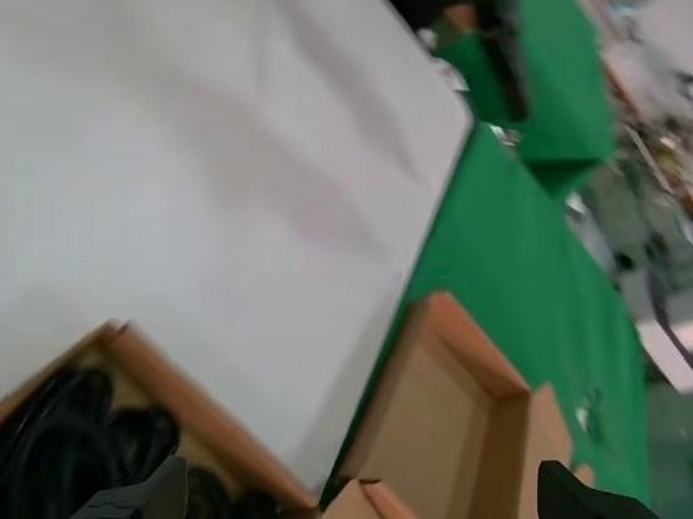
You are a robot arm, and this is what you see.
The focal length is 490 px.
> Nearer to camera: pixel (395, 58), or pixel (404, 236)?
pixel (404, 236)
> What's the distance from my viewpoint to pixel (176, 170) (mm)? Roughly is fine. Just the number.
418
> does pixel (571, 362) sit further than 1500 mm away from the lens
No.
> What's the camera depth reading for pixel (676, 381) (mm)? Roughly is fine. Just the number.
2908
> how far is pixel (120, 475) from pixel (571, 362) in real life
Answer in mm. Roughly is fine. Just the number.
736
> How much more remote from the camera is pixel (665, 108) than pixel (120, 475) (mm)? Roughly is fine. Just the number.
4921
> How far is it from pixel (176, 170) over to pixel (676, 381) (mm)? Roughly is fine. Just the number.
3337
